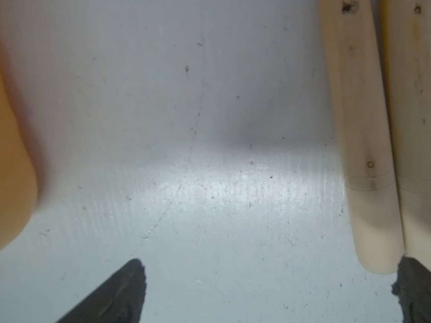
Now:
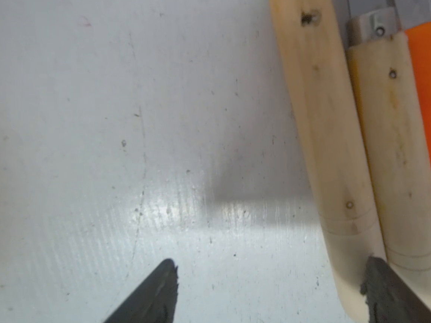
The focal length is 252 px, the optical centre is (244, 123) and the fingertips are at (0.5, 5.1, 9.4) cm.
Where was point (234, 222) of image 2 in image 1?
[272, 148]
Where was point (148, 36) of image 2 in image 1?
out of view
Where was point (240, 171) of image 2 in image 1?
[282, 100]
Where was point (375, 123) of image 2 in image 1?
[400, 55]
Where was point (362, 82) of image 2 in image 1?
[389, 18]
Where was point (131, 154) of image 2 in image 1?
[192, 79]
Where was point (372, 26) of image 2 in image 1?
out of view
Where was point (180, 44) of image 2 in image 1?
out of view
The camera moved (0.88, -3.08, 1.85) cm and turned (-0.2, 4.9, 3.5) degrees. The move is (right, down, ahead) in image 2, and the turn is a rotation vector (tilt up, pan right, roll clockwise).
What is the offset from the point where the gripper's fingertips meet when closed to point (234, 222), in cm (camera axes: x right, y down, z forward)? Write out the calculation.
Match in image 1: (272, 148)
Lens distortion: small
With the camera's turn undone = (272, 148) rotated by (0.2, -4.9, -3.5) degrees = (252, 146)
Parallax in y = 146 − 222 = -76 px
Pixels from centre = 146 − 123 = 23 px
Depth = (focal length × move down − pixels from centre × move ahead) / parallax = (252 × (-3.08) − 23 × 1.85) / (-76) = (-776.16 − 42.55) / (-76) = -818.71 / (-76) = 10.8 cm
Right of the camera ≈ -0.4 cm
Down from the camera ≈ 4.0 cm
From the fingertips = (right, down, depth) − fingertips = (-0.4, 4.0, 10.8) − (0.5, 5.1, 9.4) = (-0.9, -1.1, 1.4) cm
Between the fingers? no
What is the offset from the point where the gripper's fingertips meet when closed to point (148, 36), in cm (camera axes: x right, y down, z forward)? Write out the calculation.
Match in image 1: out of view, so can't triangulate
Depth ≈ 9.5 cm
Right of the camera ≈ -3.6 cm
Down from the camera ≈ -3.1 cm
From the fingertips = (right, down, depth) − fingertips = (-3.6, -3.1, 9.5) − (0.5, 5.1, 9.4) = (-4.1, -8.2, 0.1) cm
Between the fingers? no
